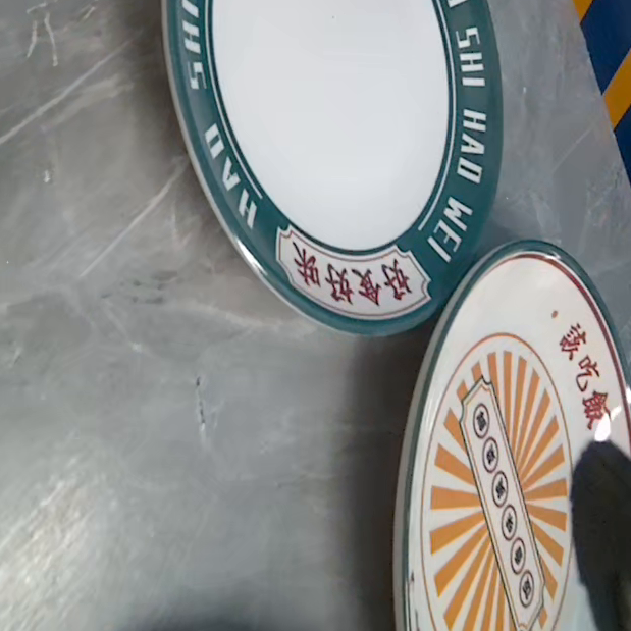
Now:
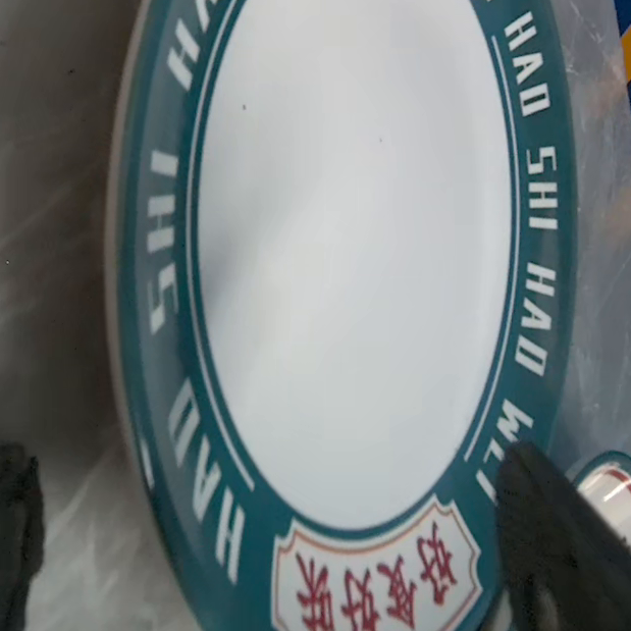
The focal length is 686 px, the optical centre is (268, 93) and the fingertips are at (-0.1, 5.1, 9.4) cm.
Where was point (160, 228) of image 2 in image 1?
[191, 40]
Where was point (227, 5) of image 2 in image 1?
out of view
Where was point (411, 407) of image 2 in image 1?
[374, 189]
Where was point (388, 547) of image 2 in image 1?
[360, 263]
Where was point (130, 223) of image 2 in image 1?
[175, 35]
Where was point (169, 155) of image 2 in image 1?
[192, 4]
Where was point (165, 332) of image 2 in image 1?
[200, 93]
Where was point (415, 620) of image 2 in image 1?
[379, 301]
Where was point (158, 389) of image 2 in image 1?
[199, 118]
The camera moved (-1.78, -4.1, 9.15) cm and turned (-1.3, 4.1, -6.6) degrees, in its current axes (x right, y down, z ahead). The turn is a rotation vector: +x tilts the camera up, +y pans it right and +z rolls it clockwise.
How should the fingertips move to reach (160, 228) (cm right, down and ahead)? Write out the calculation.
Match in image 1: (191, 40)
Lens distortion: small
Without the rotation = (191, 40) rotated by (1.3, -4.1, 6.6) degrees = (148, 12)
Shift in y = 12 - 228 = -216 px
Pixels from centre = 12 - 93 = -81 px
Depth = (focal length * move down - pixels from centre * move ahead) / shift = (686 * (-4.1) - (-81) * 9.15) / (-216) = (-2812.6 - (-741.15)) / (-216) = -2071.45 / (-216) = 9.6 cm
Right of the camera = (x - centre x) * depth / focal length = (160 - 268) * 9.6 / 686 = -1.5 cm
Down from the camera = (y - centre y) * depth / focal length = (228 - 93) * 9.6 / 686 = 1.9 cm
Offset = (right, down, depth) - fingertips = (-1.5, 1.9, 9.6) - (-0.1, 5.1, 9.4) = (-1.4, -3.2, 0.2) cm
Is that point where the fingertips would close? no
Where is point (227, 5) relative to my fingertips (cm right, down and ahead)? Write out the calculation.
Match in image 1: out of view, so can't triangulate
Estimated depth ≈ 12.4 cm
Right of the camera = (x - centre x) * depth / focal length = (227 - 268) * 12.4 / 686 = -0.7 cm
Down from the camera = (y - centre y) * depth / focal length = (5 - 93) * 12.4 / 686 = -1.6 cm
Offset = (right, down, depth) - fingertips = (-0.7, -1.6, 12.4) - (-0.1, 5.1, 9.4) = (-0.6, -6.7, 3.0) cm
Is that point where the fingertips would close? no
